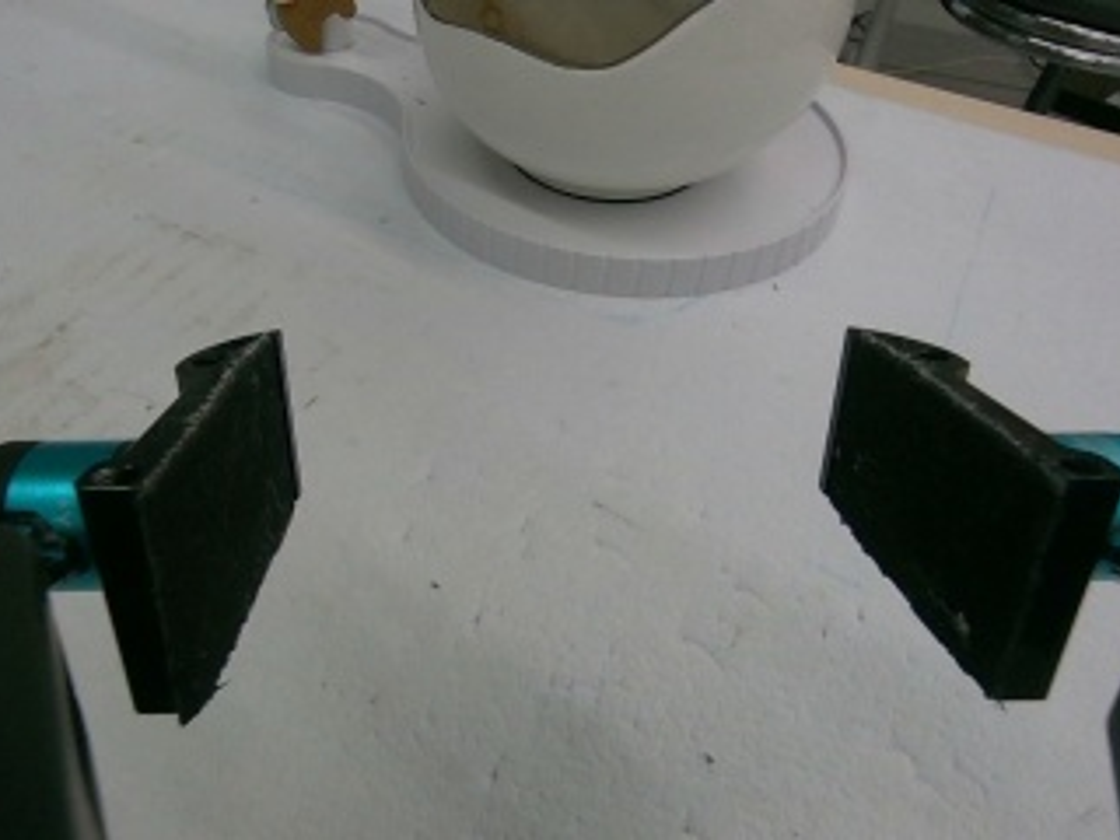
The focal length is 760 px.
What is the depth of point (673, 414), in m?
0.211
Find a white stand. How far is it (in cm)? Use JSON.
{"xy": [705, 239], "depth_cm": 24.4}
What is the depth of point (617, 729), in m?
0.154
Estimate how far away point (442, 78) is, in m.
0.237
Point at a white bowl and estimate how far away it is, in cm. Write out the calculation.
Location: (628, 131)
Opposite edges: (446, 99), (810, 99)
Apparent span = 810 - 446 = 364 px
Actual span ~ 11.0 cm
Distance = focal length * actual span / apparent span = 760 * 11.0 / 364 = 23.0 cm
